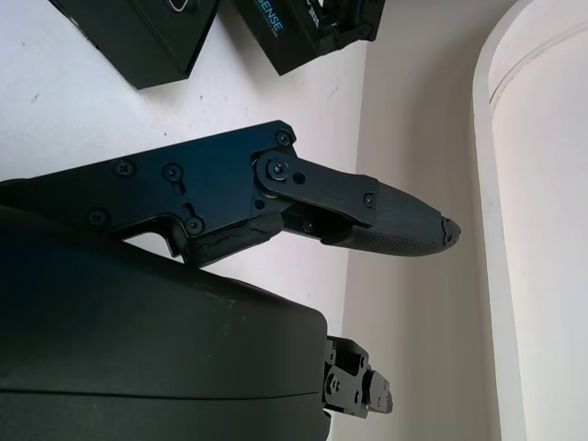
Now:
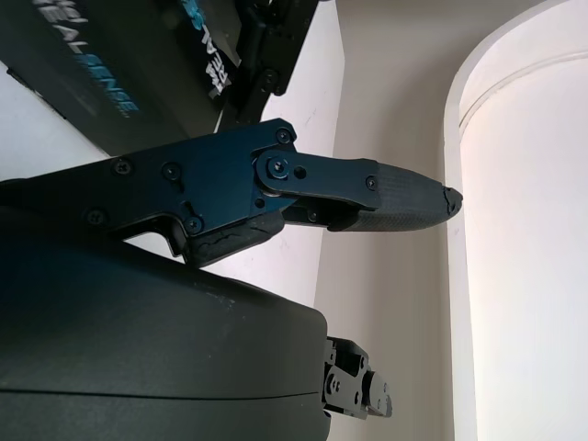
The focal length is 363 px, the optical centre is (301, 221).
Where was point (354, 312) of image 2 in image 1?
[386, 289]
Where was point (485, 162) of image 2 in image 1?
[520, 134]
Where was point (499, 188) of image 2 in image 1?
[536, 160]
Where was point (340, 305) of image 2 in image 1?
[371, 282]
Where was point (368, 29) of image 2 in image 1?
[392, 12]
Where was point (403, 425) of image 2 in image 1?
[441, 399]
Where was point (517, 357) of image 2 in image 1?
[563, 332]
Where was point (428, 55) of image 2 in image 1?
[455, 32]
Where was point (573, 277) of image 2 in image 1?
out of view
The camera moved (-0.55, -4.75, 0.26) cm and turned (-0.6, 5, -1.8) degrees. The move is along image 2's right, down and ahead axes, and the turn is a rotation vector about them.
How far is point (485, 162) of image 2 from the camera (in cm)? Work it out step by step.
Same point in image 1: (520, 134)
Lens distortion: small
With the camera's turn undone = (520, 134) rotated by (0.6, -5, 1.8) degrees = (482, 140)
Shift in y = 140 - 162 = -22 px
Pixels from centre = 140 - 221 = -81 px
Depth = (focal length * move down - pixels from centre * move ahead) / shift = (363 * (-4.75) - (-81) * 0.26) / (-22) = (-1724.25 - (-21.06)) / (-22) = -1703.19 / (-22) = 77.4 cm
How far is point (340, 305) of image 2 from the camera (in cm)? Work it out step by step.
Same point in image 1: (371, 282)
Lens distortion: small
With the camera's turn undone = (371, 282) rotated by (0.6, -5, 1.8) degrees = (337, 279)
Shift in y = 279 - 305 = -26 px
Pixels from centre = 279 - 221 = 58 px
Depth = (focal length * move down - pixels from centre * move ahead) / shift = (363 * (-4.75) - 58 * 0.26) / (-26) = (-1724.25 - 15.08) / (-26) = -1739.33 / (-26) = 66.9 cm
